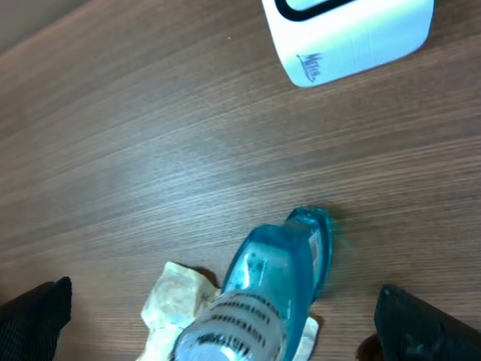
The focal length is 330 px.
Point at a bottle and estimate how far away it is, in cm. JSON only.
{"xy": [248, 327], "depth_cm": 10.6}
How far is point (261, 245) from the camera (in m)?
0.139
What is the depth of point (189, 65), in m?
0.307
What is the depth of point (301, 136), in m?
0.262
